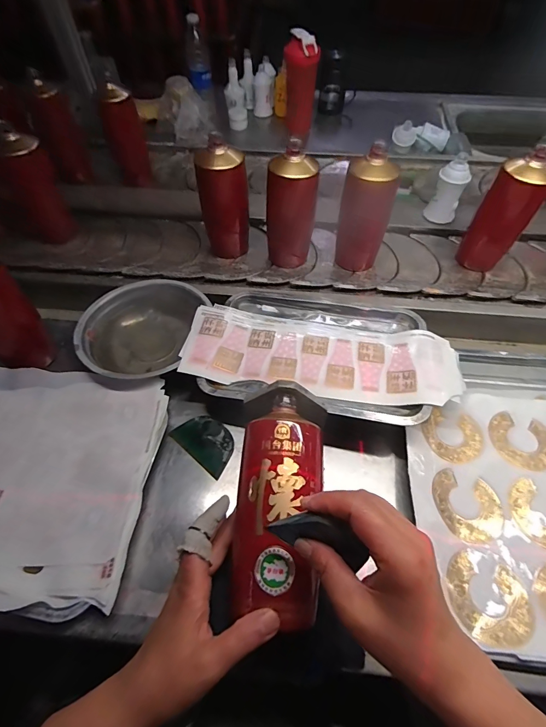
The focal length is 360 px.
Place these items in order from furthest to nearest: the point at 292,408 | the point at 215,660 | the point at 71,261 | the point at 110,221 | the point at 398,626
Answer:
1. the point at 110,221
2. the point at 71,261
3. the point at 292,408
4. the point at 215,660
5. the point at 398,626

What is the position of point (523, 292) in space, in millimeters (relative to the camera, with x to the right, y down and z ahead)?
(444, -125, 633)

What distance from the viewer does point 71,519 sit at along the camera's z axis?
16.47 inches

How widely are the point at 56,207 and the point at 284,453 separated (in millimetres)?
824

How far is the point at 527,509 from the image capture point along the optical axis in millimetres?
432

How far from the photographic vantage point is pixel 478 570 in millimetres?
387

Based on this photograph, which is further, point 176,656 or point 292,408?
point 292,408

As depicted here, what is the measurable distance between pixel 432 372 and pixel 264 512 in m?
0.300

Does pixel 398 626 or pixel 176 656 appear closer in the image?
pixel 398 626

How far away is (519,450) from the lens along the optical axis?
47.8 cm

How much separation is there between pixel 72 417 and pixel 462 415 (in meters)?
0.547

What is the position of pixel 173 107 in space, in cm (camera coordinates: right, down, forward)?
(-29.7, -76.1, 106.3)

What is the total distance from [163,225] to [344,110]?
82.4 centimetres

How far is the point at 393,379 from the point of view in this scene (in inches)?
19.10

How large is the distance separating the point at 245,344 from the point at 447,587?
379 millimetres

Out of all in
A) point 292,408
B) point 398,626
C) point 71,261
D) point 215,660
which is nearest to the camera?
point 398,626

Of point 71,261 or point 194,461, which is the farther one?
point 71,261

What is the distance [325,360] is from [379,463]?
15.6cm

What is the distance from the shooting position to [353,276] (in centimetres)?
66.7

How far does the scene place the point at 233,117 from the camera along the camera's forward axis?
1.114m

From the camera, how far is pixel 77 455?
468 millimetres

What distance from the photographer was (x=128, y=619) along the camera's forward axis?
1.184 ft

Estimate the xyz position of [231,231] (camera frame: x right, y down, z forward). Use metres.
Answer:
(-0.077, -0.245, 0.664)
